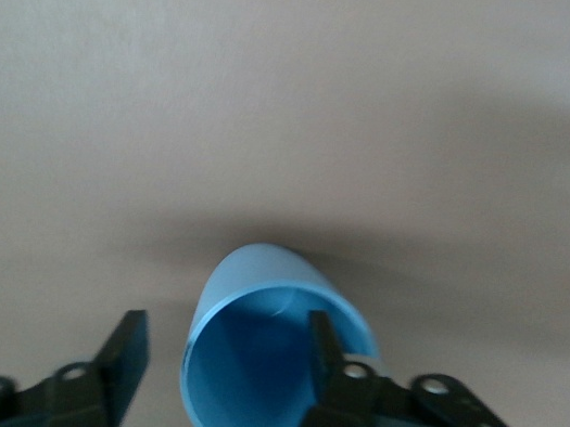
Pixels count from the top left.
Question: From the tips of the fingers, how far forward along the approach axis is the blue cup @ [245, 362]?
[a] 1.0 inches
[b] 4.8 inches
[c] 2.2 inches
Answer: c

